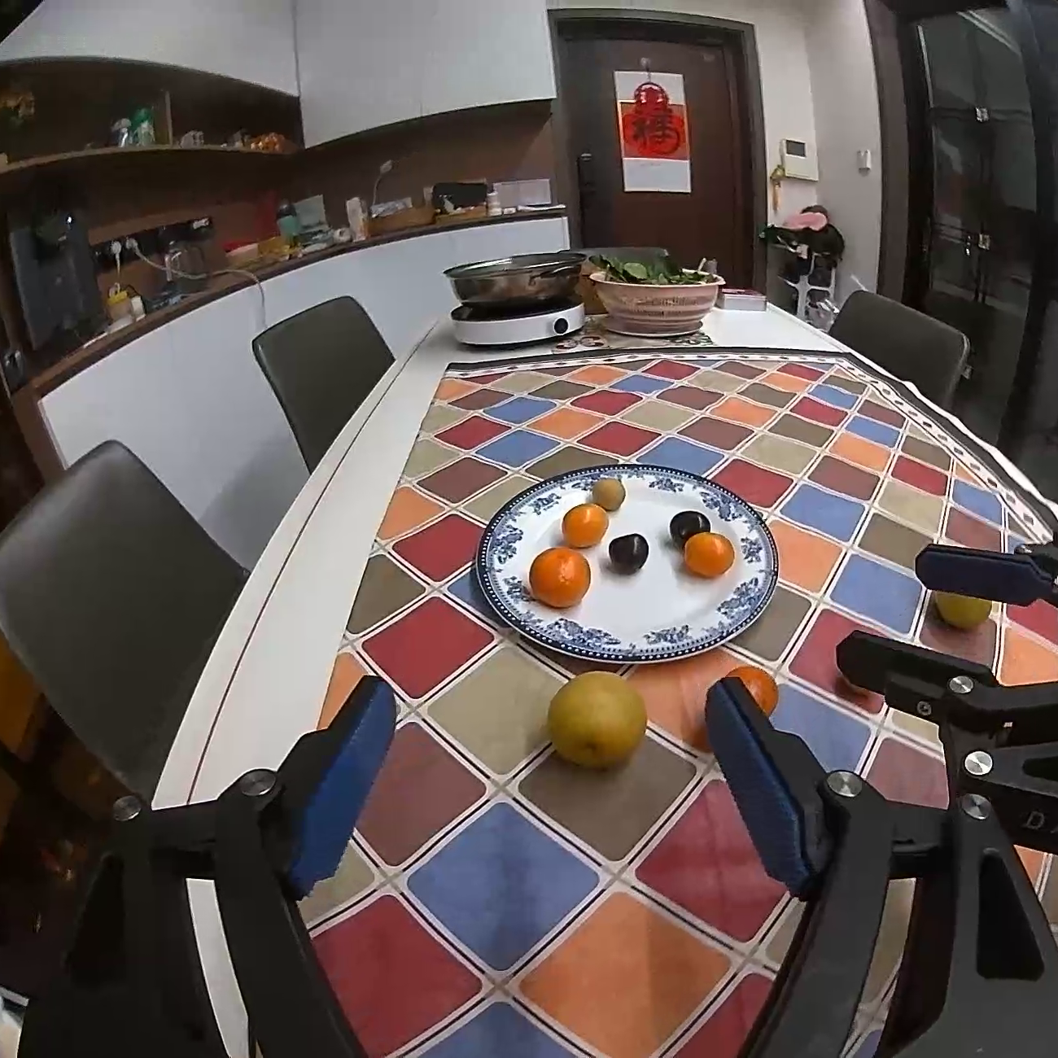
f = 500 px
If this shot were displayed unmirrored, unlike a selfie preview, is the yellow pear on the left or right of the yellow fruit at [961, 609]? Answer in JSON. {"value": "left"}
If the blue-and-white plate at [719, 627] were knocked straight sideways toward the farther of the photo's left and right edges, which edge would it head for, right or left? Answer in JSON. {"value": "left"}
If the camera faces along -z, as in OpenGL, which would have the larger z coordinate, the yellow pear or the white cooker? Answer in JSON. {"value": "the yellow pear"}
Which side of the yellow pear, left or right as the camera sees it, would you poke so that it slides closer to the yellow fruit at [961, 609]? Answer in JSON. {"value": "left"}
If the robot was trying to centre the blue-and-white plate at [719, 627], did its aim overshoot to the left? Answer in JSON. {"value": "yes"}
